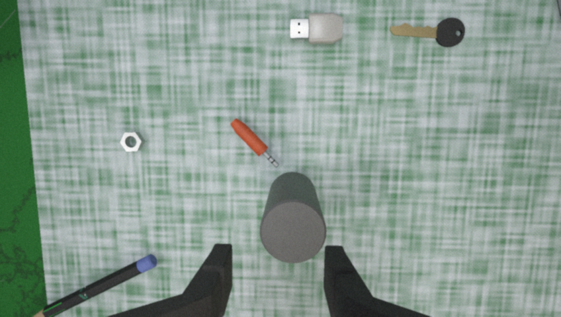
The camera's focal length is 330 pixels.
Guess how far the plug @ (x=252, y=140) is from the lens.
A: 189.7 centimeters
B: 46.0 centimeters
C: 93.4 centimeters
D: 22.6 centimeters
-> D
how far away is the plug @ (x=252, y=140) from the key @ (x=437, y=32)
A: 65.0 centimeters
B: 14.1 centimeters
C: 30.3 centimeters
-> B
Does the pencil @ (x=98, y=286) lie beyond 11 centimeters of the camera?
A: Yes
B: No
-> A
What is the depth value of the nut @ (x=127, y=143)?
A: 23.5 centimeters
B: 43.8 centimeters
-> A
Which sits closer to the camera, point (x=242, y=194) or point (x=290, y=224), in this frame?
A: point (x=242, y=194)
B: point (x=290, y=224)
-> B
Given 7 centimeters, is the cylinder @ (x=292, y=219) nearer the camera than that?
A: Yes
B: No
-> B
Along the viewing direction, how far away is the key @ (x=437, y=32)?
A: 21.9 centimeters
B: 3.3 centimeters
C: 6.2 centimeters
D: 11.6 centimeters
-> A
